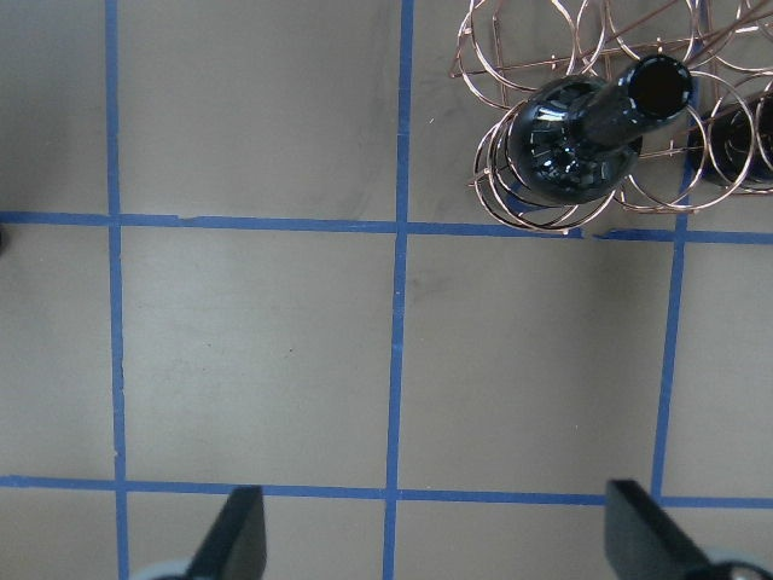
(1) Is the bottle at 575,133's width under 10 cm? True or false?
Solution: true
